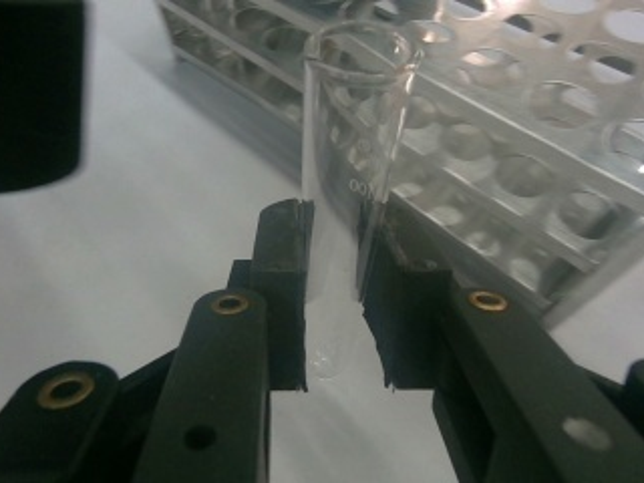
[request] As seen in the photo, which lies farther from the camera: pixel (x=532, y=180) or pixel (x=626, y=178)? Reply in plain English.
[reply] When pixel (x=532, y=180) and pixel (x=626, y=178) are compared by camera distance, the farther is pixel (x=532, y=180).
[request] As seen in the photo, which lies farther from the camera: pixel (x=166, y=216) or pixel (x=45, y=359)? Reply in plain English.
[reply] When pixel (x=166, y=216) and pixel (x=45, y=359) are compared by camera distance, the farther is pixel (x=166, y=216).
[request] As seen in the photo, which lies farther from the camera: pixel (x=534, y=97) or pixel (x=29, y=316)? Reply in plain English.
[reply] When pixel (x=534, y=97) and pixel (x=29, y=316) are compared by camera distance, the farther is pixel (x=29, y=316).
